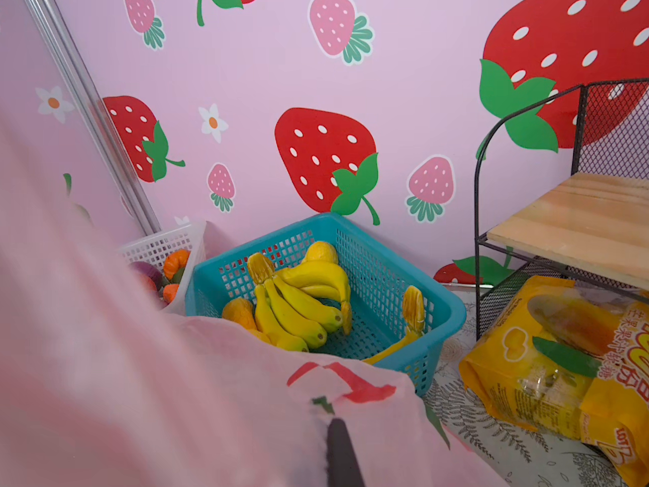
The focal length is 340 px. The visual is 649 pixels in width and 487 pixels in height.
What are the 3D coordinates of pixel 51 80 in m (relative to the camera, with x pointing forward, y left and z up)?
(0.653, 0.518, 0.290)

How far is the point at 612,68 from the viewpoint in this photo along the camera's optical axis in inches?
13.95

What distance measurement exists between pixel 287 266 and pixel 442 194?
277mm

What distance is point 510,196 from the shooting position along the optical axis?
1.486ft

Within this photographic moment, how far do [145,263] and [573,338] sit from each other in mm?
708

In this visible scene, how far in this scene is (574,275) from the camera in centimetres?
24.4

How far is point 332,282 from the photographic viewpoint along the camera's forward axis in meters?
0.508

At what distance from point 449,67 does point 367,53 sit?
4.22 inches

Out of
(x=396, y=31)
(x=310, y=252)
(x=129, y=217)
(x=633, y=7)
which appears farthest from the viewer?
(x=129, y=217)

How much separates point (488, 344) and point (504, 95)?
10.92 inches

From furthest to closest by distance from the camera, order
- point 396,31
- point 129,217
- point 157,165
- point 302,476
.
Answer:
point 129,217 > point 157,165 > point 396,31 > point 302,476

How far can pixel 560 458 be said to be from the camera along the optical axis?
0.944 ft

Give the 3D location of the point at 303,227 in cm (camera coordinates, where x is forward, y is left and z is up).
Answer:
(58.6, 3.6, 2.6)

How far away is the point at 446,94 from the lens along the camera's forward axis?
1.423ft

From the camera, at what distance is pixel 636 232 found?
251 mm

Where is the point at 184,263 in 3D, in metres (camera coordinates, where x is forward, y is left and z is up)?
(0.678, 0.278, -0.039)

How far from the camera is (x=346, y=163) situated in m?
0.540

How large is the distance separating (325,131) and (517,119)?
0.865 ft

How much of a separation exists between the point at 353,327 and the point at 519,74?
1.178ft

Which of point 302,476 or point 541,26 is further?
point 541,26

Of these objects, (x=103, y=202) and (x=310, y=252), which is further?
(x=103, y=202)

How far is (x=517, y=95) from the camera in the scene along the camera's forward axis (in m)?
0.401

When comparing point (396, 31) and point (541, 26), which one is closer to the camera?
point (541, 26)
